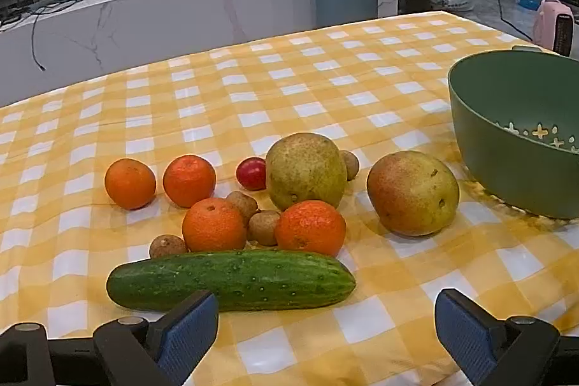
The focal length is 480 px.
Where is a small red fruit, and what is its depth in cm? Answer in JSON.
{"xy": [251, 172], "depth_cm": 39.5}
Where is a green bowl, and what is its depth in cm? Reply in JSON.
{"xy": [572, 129], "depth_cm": 44.4}
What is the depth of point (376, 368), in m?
0.260
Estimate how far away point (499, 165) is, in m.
0.339
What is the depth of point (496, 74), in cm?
44.3
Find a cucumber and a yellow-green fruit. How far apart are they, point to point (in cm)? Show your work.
Cucumber: pixel (254, 278), depth ~ 27.9 cm
Yellow-green fruit: pixel (304, 164), depth ~ 33.7 cm
Offset in the image plane ~ 7.6 cm
Depth offset = 33.7 - 27.9 = 5.8 cm
Total distance = sqrt(offset in the image plane**2 + depth offset**2) = sqrt(7.6**2 + 5.8**2) = 9.6 cm
